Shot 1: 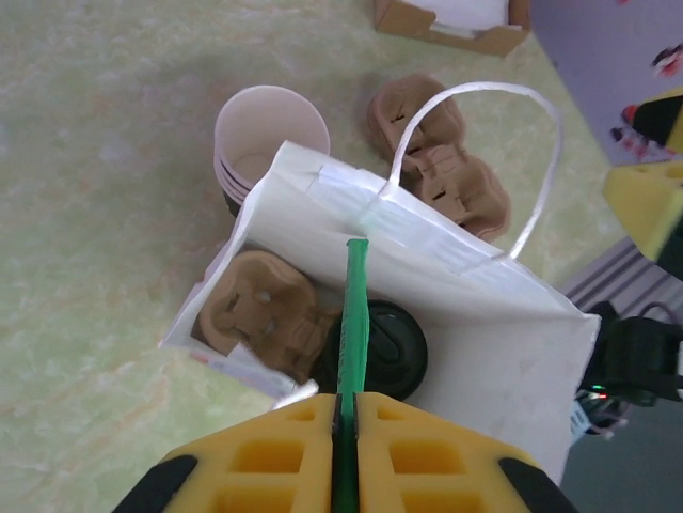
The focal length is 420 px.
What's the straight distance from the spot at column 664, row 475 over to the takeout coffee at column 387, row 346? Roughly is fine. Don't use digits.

Fifty-four centimetres.

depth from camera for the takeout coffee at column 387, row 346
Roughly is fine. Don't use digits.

Thirty-five centimetres.

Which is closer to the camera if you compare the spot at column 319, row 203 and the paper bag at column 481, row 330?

The spot at column 319, row 203.

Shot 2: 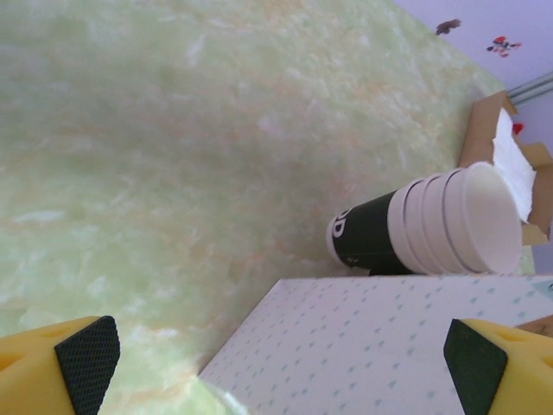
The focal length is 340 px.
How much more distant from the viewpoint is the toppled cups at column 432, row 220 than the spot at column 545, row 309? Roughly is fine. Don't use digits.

Twelve centimetres.

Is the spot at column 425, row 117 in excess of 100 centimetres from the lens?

No.

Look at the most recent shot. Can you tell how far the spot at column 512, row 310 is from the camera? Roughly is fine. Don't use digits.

Fourteen centimetres.

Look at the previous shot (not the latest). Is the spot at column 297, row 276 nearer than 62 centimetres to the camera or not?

Yes.

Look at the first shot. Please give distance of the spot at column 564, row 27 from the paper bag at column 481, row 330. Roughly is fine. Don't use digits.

Fifty-nine centimetres.

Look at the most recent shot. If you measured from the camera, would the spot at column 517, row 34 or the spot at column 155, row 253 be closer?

The spot at column 155, row 253.

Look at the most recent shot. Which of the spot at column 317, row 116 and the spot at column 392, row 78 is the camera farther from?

The spot at column 392, row 78.

